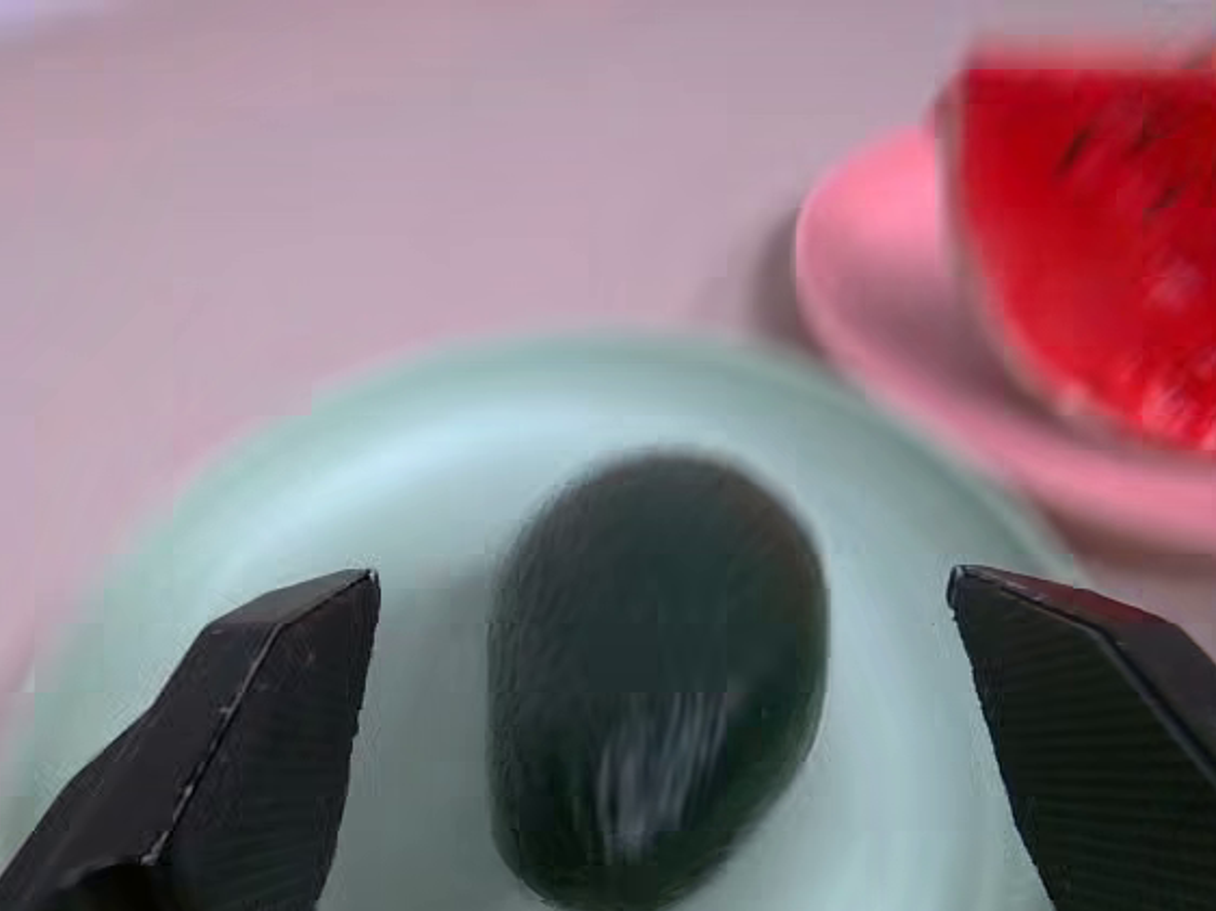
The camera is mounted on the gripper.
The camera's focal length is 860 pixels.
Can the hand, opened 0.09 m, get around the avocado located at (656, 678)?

Yes.

